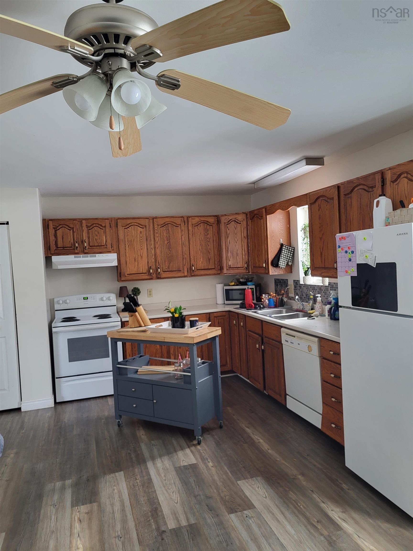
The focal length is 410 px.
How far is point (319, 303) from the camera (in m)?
4.287
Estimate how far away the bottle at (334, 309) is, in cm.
396.0
